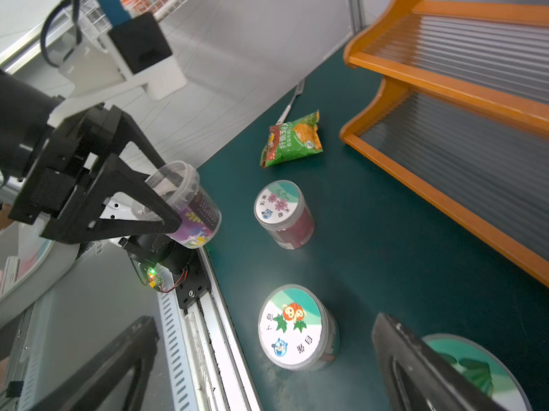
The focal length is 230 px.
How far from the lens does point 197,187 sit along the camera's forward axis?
0.21 metres

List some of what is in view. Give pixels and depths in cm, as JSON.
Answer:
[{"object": "flower-lid jar", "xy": [282, 214], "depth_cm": 36.5}, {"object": "orange-print jar", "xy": [296, 327], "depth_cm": 27.3}, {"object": "snack bag", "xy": [294, 140], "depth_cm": 51.5}, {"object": "seed container", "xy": [190, 210], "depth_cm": 20.9}, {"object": "orange-brown shelf", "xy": [459, 95], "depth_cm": 27.0}, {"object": "green-lidded jar", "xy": [470, 366], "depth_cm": 20.9}]

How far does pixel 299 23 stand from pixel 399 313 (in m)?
0.69

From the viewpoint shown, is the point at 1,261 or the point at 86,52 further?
the point at 1,261

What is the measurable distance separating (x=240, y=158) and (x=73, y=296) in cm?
56.4

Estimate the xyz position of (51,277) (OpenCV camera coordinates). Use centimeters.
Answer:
(-64.2, 19.4, 63.2)

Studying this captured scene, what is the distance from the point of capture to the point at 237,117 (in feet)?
2.28

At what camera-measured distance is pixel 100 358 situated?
68 mm

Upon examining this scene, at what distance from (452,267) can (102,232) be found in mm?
403

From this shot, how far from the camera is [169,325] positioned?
0.44 meters

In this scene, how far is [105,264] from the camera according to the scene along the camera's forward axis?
61.2cm

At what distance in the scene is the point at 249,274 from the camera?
433 millimetres

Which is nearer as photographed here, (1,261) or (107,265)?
(107,265)

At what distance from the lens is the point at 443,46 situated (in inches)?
13.07

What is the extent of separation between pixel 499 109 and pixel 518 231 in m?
0.17

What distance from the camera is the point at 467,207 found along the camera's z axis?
0.35 metres

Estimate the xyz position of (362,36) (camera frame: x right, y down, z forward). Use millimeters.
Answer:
(137, -250, 366)

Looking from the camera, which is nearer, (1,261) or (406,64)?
(406,64)
